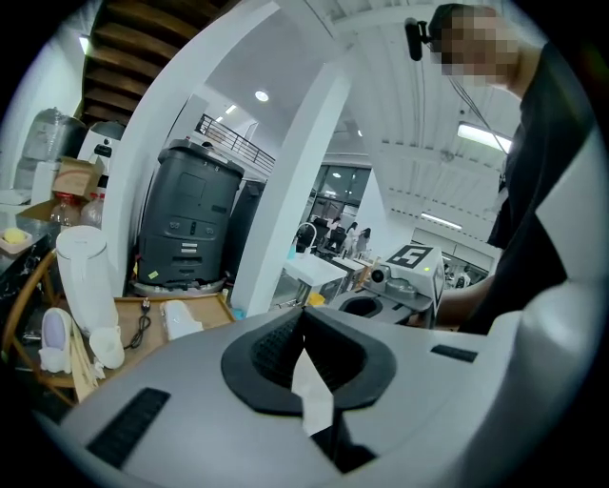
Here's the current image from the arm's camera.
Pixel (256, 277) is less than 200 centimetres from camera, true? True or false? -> True.
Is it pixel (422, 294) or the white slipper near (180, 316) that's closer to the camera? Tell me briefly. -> Closer: pixel (422, 294)
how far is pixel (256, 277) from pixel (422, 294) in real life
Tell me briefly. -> About 89.8 centimetres, straight-line.
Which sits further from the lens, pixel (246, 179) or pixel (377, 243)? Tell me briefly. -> Pixel (377, 243), by depth.
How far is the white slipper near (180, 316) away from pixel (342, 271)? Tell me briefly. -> Best guess: 135.4 centimetres.
